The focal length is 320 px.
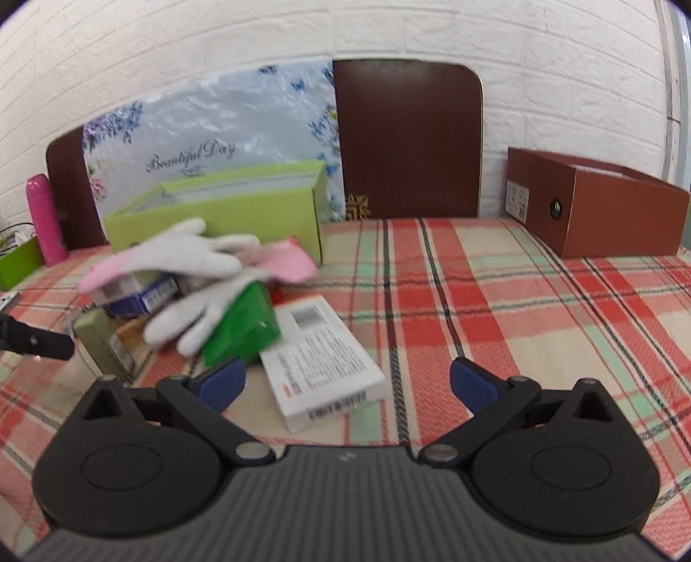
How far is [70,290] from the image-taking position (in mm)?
340

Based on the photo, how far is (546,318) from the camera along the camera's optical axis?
0.795ft

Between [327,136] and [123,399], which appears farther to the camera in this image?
[327,136]

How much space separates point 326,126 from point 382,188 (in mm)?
121

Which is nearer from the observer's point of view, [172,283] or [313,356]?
[313,356]

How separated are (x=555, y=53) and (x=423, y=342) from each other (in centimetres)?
51.1

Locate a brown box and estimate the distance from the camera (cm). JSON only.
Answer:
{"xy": [605, 216], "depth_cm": 28.5}

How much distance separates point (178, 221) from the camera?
1.024 ft

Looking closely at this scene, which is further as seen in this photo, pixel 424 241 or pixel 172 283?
pixel 424 241

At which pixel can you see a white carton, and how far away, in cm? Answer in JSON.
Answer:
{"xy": [320, 359], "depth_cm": 20.3}

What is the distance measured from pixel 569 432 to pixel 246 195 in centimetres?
31.1

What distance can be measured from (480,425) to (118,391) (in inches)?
3.68

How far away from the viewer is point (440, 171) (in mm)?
435

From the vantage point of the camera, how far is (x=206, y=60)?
1.241 ft

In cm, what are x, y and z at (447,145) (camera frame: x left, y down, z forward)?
(-14.4, -19.5, 41.5)

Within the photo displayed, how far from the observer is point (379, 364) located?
0.727ft

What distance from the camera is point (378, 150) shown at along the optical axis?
0.427 meters

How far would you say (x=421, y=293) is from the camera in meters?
0.295

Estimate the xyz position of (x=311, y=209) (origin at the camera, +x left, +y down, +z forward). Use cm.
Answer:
(3.4, -7.0, 30.9)
